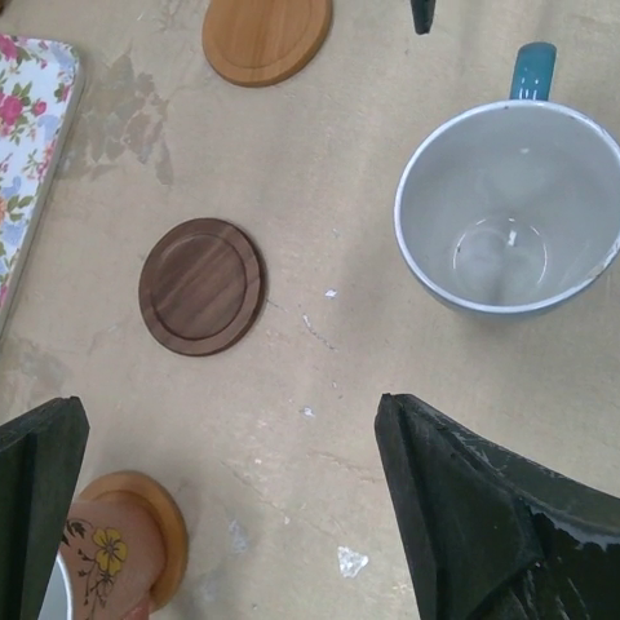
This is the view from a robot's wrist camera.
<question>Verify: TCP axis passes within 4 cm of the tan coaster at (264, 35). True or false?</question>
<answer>true</answer>
